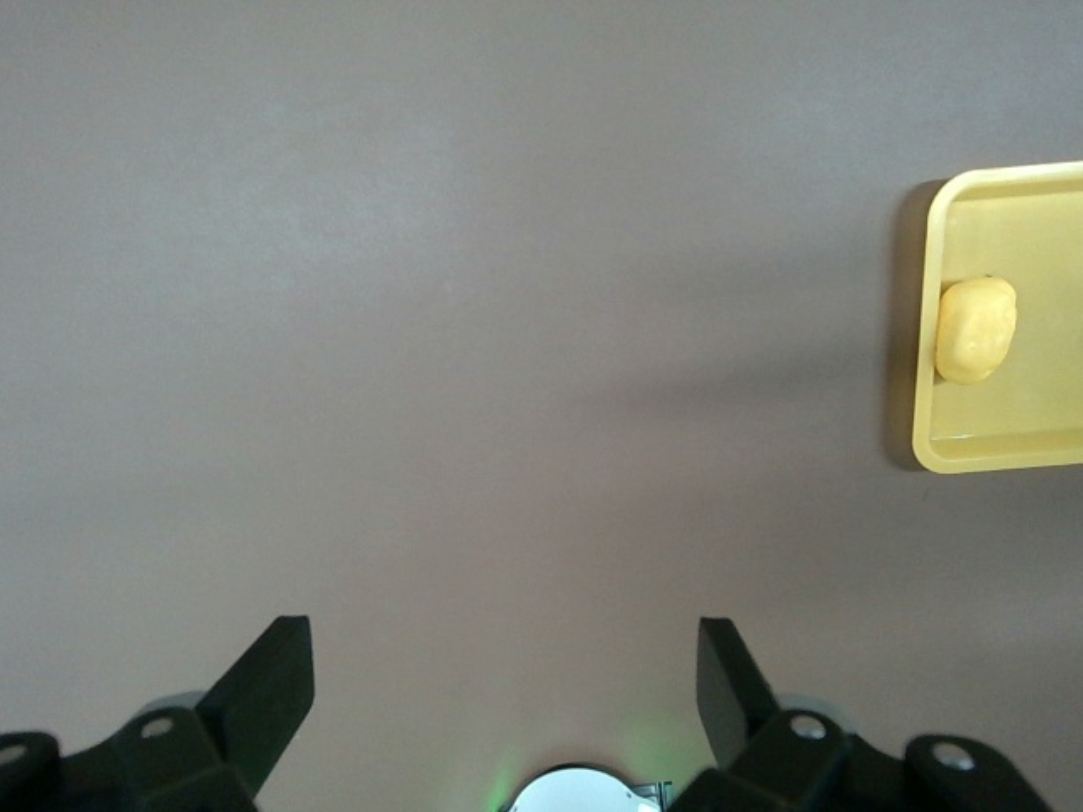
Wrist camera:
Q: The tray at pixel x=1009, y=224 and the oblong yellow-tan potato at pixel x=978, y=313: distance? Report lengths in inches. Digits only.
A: 3.6
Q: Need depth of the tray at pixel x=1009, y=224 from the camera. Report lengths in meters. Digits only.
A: 0.561
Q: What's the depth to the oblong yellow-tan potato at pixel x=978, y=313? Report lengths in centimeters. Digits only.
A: 54.3
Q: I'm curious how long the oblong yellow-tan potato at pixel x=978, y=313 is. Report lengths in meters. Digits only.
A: 0.088
